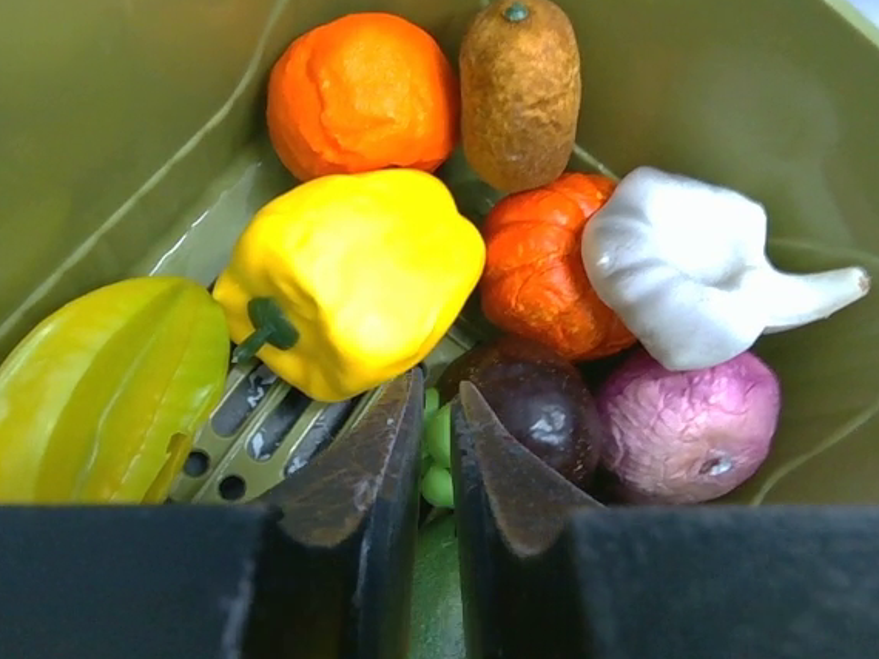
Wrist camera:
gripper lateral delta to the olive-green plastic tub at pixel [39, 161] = left 4 inches
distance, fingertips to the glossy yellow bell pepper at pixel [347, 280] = 3 inches
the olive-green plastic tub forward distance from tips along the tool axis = 2 inches
